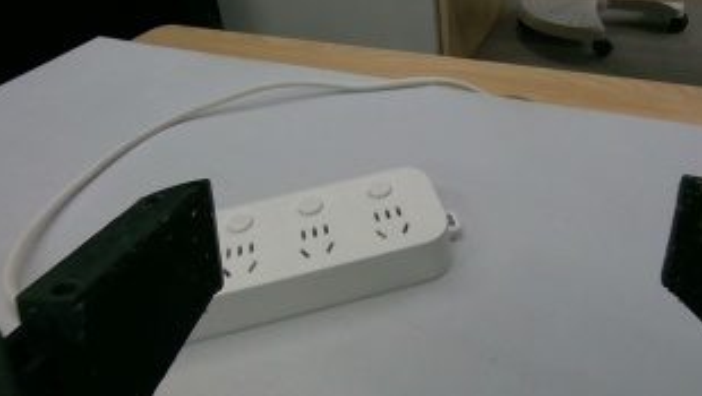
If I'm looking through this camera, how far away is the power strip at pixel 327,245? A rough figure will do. 27 centimeters.
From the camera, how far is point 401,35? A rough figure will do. 152 centimeters.
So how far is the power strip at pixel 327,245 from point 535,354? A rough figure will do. 12 centimeters.
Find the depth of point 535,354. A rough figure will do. 23 centimeters.
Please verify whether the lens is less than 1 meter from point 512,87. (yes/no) Yes.
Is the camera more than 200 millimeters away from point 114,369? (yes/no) No.
